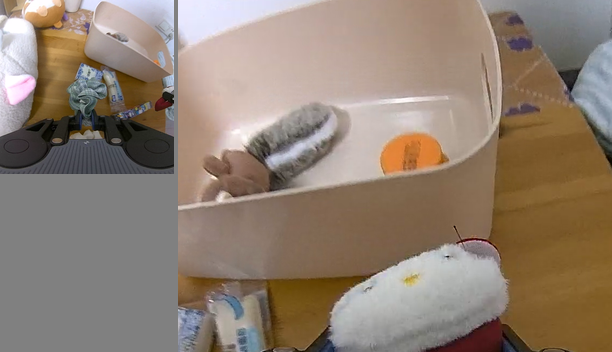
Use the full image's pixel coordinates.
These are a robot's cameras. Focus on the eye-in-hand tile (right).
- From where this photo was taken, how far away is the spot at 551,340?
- 8.2 inches
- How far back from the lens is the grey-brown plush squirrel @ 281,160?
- 13.6 inches
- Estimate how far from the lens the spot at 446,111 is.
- 14.3 inches
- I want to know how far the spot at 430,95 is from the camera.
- 14.9 inches
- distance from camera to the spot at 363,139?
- 14.5 inches
